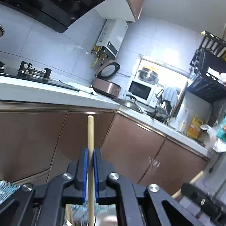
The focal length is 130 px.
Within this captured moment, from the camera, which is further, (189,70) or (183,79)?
(183,79)

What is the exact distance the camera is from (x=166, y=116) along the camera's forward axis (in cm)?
124.8

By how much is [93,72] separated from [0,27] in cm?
126.2

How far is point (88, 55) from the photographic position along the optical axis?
1.283 metres

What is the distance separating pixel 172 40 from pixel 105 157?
163.1 cm

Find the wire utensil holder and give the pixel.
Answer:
[80, 221]

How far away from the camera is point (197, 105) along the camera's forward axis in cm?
130.5

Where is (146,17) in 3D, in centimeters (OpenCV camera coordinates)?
(56.2, -138.2, 148.0)

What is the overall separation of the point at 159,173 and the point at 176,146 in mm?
257

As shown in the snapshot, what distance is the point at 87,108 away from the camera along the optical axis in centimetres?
62.2

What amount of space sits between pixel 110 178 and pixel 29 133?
0.379 m

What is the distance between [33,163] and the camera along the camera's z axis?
0.415m

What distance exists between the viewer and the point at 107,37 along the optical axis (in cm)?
122.9

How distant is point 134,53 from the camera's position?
5.120 ft

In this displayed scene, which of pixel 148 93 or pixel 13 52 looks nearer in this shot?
pixel 13 52

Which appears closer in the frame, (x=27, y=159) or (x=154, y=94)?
(x=27, y=159)

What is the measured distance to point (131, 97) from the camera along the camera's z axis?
1155 millimetres

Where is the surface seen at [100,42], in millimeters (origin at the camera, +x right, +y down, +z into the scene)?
(-110, -764, 1250)

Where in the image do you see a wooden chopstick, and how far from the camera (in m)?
(90,135), 0.124 m
